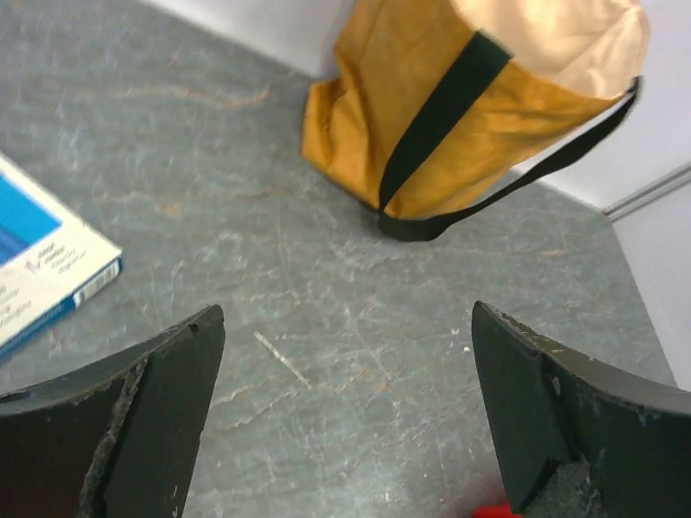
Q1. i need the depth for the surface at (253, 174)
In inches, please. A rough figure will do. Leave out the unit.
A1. 18

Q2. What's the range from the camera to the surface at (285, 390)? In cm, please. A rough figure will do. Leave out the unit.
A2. 37

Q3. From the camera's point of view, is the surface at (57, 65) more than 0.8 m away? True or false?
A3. false

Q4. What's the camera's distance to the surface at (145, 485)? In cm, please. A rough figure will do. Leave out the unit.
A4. 9

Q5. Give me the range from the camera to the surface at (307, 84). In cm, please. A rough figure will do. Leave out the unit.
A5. 57

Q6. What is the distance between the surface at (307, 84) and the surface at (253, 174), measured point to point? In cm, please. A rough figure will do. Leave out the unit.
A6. 19

